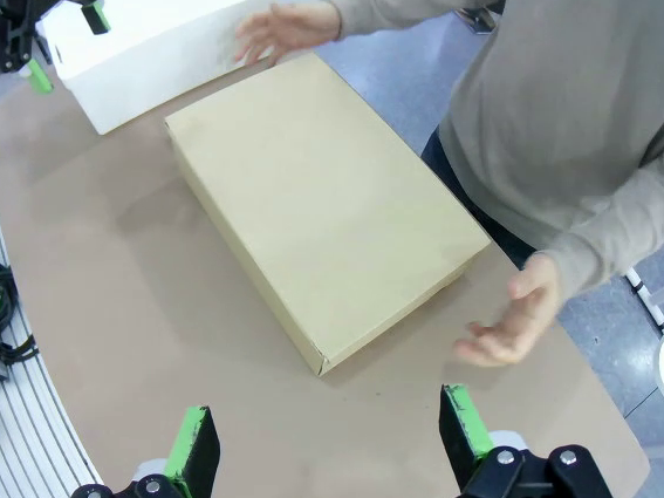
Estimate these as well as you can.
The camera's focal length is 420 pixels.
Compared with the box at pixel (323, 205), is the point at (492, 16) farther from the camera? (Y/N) Y
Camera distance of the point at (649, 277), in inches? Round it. 61 in
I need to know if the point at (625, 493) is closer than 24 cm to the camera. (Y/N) N
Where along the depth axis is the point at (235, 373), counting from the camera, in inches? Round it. 19 in
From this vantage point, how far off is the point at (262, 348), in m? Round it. 0.49 m
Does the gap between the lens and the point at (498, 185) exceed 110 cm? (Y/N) N
